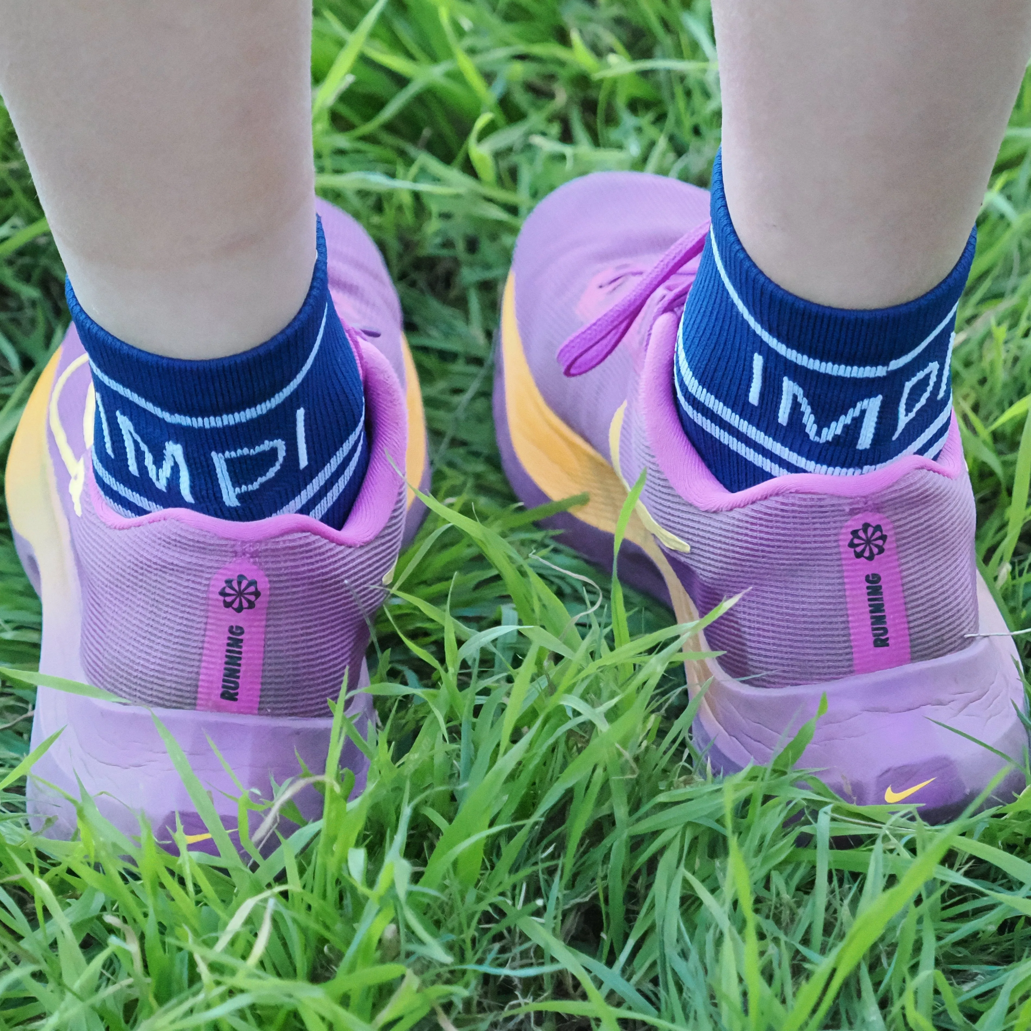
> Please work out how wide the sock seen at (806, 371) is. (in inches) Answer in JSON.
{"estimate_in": 2.9}
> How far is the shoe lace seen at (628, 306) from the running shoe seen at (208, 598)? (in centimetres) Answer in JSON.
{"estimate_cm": 16.4}
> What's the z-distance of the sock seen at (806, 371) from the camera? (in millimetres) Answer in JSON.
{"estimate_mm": 426}
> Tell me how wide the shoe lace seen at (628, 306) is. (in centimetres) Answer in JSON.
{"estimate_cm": 0.8}
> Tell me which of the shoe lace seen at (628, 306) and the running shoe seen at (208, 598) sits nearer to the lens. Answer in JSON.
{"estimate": "running shoe"}
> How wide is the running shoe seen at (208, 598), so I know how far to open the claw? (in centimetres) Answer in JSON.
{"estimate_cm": 11.4}
